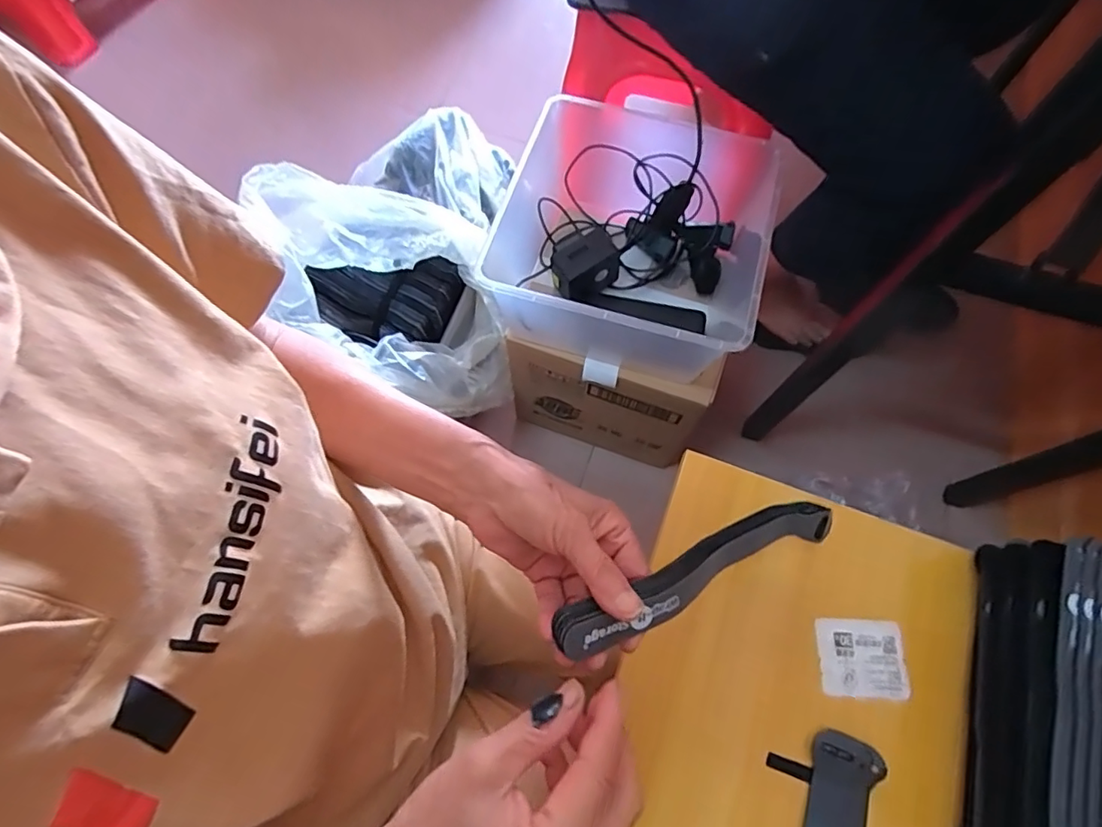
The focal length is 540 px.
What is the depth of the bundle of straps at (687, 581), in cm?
30.5
